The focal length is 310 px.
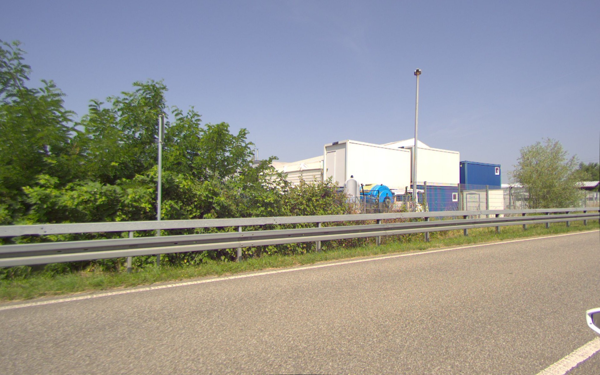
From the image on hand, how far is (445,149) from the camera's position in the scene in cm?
2502

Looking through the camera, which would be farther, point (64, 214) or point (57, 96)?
point (57, 96)

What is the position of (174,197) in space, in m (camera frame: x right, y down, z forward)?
(-3.12, 0.19, 7.53)

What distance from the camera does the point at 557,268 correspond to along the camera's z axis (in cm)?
604

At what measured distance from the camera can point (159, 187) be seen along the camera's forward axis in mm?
7162

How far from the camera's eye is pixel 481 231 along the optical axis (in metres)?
11.1

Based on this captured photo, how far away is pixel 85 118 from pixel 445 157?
2428cm

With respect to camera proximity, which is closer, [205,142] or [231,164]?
[205,142]

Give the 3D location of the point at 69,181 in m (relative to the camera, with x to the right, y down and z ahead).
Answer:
(-5.50, -0.19, 7.26)

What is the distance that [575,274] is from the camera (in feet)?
18.2

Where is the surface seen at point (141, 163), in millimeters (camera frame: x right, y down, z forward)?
(-4196, -649, 8036)

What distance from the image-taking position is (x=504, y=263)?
639 centimetres

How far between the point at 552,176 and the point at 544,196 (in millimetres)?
1284

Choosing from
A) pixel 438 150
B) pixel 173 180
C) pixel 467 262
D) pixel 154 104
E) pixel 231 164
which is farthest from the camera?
pixel 438 150

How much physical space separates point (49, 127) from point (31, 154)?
42.1 inches

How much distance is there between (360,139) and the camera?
19669 millimetres

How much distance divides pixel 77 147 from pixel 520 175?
2116 cm

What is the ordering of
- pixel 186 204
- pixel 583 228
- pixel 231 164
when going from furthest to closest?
1. pixel 583 228
2. pixel 231 164
3. pixel 186 204

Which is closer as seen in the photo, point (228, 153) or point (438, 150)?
point (228, 153)

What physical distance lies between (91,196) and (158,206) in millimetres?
1345

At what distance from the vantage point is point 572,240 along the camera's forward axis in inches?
378

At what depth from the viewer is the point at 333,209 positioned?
9.47m

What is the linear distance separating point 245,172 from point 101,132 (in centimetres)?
397
